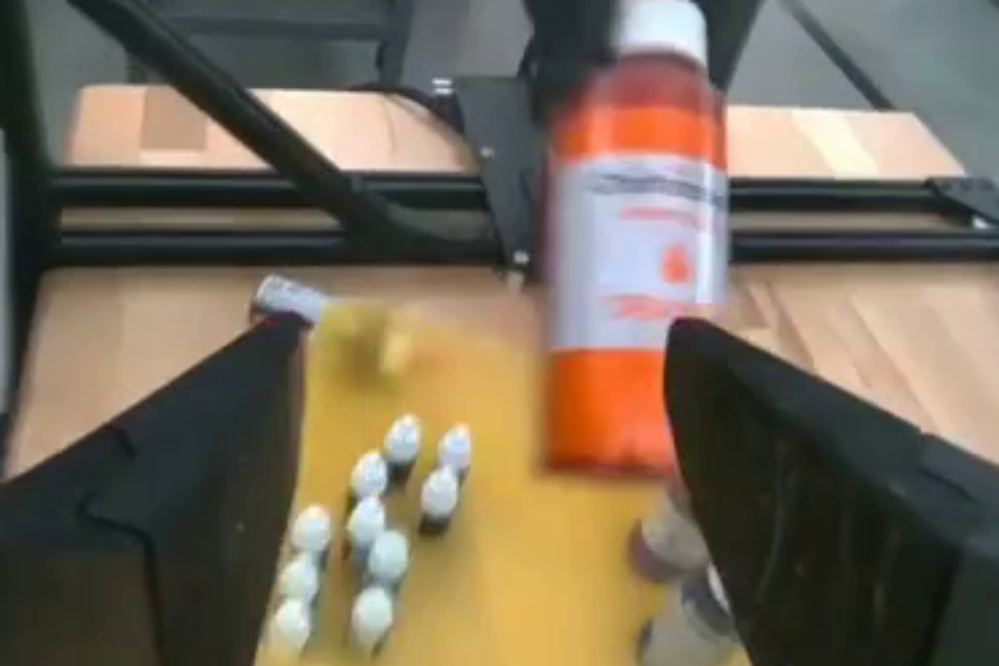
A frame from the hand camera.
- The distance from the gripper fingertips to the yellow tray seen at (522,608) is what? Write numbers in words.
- three hundred sixty-three millimetres
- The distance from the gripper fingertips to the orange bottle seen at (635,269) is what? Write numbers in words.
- fifty-seven millimetres
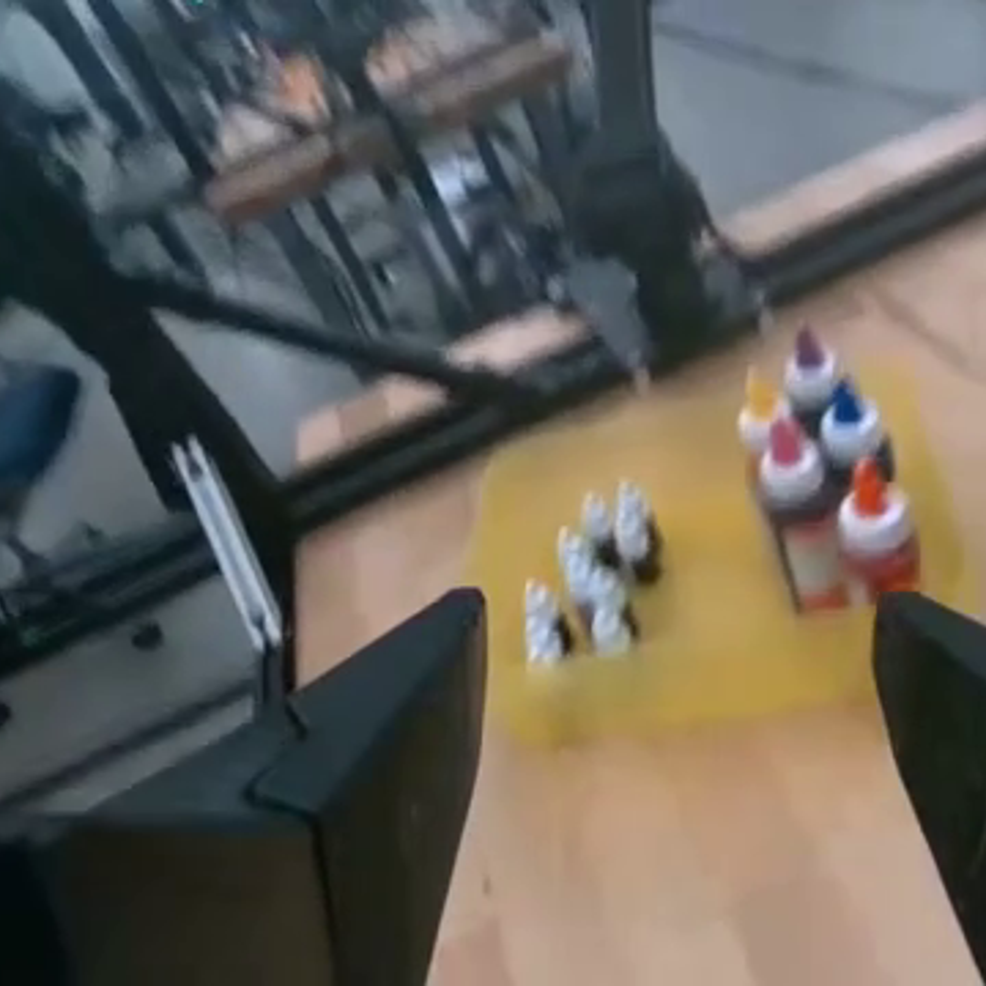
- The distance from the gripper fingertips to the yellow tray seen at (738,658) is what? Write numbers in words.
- three hundred twenty millimetres
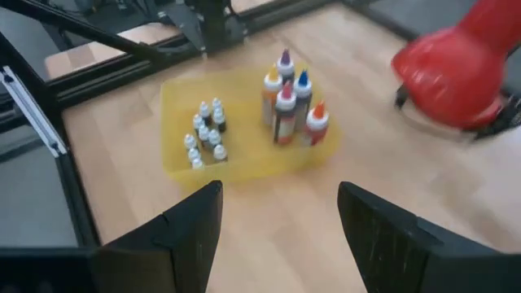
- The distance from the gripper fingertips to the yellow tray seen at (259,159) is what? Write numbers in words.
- two hundred sixty-nine millimetres
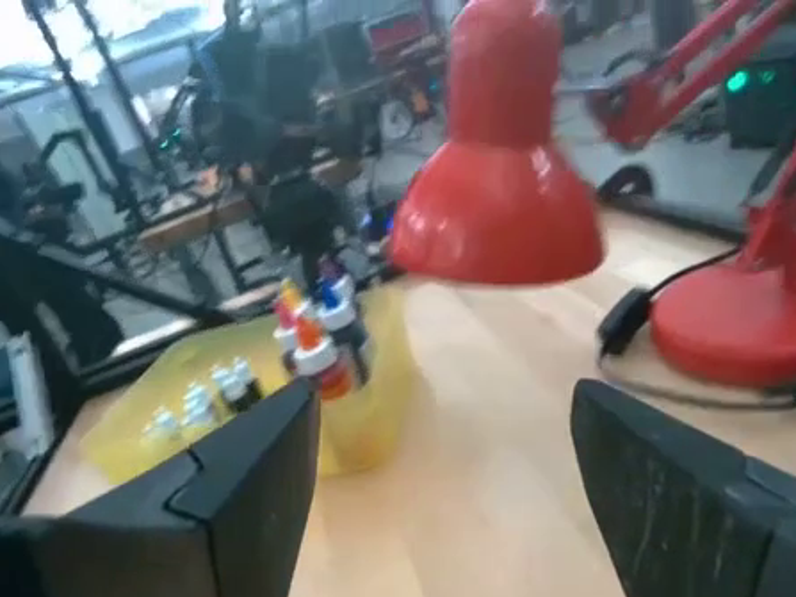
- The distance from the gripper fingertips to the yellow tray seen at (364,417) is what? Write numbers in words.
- two hundred ninety-six millimetres
